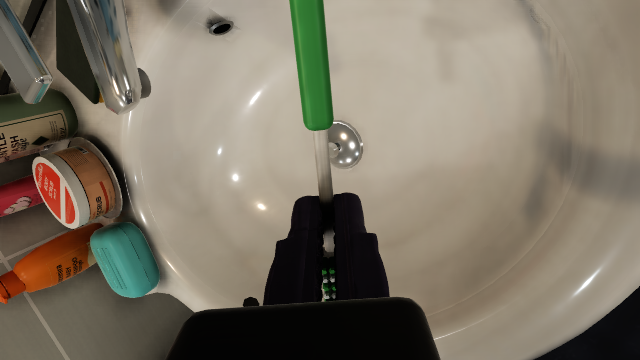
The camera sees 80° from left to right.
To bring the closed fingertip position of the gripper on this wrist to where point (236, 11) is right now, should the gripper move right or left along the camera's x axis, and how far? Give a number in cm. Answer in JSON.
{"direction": "left", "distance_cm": 7.8}

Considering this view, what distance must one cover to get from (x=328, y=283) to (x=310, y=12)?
0.355ft

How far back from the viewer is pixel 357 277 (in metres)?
0.105

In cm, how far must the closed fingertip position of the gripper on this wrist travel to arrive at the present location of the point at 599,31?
15.4

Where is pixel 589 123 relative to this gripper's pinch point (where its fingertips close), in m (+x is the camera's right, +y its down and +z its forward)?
(0.141, -0.044, 0.035)

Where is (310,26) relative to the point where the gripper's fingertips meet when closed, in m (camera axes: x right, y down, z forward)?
(-0.007, -0.068, -0.036)

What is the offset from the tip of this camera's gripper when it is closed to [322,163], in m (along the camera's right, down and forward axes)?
(-0.003, -0.021, -0.015)

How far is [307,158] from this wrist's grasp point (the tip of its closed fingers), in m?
0.307

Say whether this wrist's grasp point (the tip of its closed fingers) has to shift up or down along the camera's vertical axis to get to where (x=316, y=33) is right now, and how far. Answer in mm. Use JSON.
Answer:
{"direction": "up", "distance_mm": 66}

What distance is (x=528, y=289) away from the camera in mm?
245

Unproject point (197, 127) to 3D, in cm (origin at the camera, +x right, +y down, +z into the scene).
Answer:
(-15.6, -6.7, 48.1)

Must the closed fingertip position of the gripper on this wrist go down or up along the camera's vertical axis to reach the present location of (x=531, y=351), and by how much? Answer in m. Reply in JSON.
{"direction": "down", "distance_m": 0.104}

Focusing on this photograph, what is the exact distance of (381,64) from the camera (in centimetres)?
37.5

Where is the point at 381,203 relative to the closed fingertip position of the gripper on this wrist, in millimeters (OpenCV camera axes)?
(67, 13, 269)

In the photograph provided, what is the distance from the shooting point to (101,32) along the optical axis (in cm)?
25.2

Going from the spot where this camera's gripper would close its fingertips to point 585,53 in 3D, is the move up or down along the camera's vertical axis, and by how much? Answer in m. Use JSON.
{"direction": "up", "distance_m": 0.077}

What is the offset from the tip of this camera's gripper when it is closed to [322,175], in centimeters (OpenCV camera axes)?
(-0.3, -1.6, -1.4)

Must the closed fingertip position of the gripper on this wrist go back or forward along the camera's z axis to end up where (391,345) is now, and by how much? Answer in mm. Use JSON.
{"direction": "back", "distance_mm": 127}
